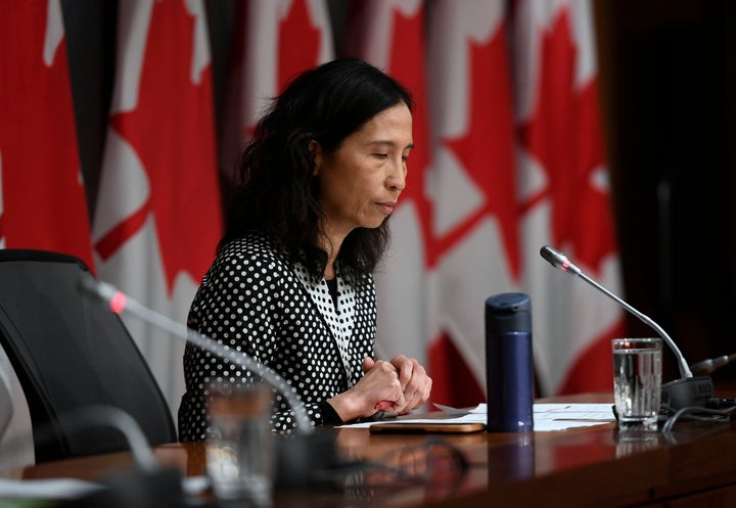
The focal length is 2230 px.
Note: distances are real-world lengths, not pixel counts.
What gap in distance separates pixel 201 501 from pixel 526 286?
640 centimetres

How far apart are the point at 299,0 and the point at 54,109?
1.47m

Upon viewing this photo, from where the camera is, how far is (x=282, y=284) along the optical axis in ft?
14.1

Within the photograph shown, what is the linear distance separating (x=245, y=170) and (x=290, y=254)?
47cm

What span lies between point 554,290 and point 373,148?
401cm

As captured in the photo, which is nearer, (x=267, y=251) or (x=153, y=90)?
(x=267, y=251)

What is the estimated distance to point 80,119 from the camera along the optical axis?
6418mm

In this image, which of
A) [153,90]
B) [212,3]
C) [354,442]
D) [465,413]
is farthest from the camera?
[212,3]

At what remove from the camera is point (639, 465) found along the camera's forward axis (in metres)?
2.79

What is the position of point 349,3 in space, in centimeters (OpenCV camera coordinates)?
(-7, -88, 787)

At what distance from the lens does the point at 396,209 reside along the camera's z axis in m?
7.39

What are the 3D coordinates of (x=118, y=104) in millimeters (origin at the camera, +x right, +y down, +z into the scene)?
(-667, -398, 5945)

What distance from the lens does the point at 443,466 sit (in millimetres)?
2566

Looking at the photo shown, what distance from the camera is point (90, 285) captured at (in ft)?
7.56

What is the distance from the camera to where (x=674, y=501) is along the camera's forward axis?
3.05m

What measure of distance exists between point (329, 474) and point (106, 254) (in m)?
3.74

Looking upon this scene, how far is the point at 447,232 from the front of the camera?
8070 mm

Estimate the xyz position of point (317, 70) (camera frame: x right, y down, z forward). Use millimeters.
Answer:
(-108, -392, 4746)

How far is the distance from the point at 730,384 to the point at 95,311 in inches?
74.0

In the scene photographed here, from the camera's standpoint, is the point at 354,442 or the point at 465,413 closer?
the point at 354,442

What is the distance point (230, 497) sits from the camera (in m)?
2.11

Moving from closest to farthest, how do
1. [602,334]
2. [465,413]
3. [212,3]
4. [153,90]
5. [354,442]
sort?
[354,442], [465,413], [153,90], [212,3], [602,334]

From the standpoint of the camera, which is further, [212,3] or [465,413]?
[212,3]
